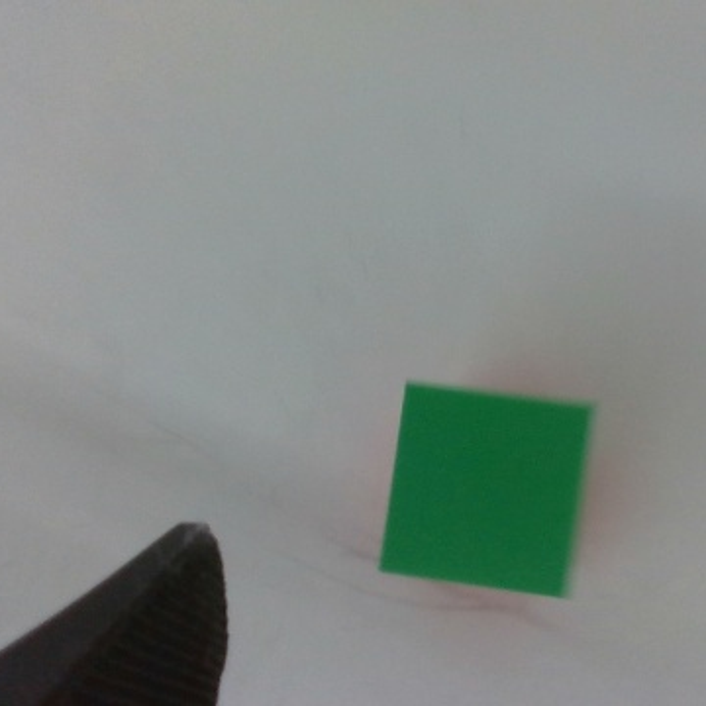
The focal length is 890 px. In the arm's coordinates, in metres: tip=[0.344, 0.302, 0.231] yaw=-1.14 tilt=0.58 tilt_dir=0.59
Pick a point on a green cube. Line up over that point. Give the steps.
Green cube: pixel (493, 448)
Where the gripper would land: (517, 568)
Offset right in the image: about -0.007 m
Offset up in the image: about 0.031 m
Image right, in the arm's axes = (cos(yaw), sin(yaw)) = (cos(-1.14), sin(-1.14)) = (0.418, -0.909)
Image up, in the arm's axes = (-sin(yaw), cos(yaw)) = (0.909, 0.418)
Move = offset right * image right + offset up * image up = -0.007 * (0.418, -0.909) + 0.031 * (0.909, 0.418) = (0.025, 0.019) m
New position = tip + move = (0.344, 0.302) + (0.025, 0.019) = (0.369, 0.321) m
Length of the move = sqrt(0.025^2 + 0.019^2) = 0.031 m
Lined up before the move (within 0.02 m)? 0.031 >= 0.02, so no
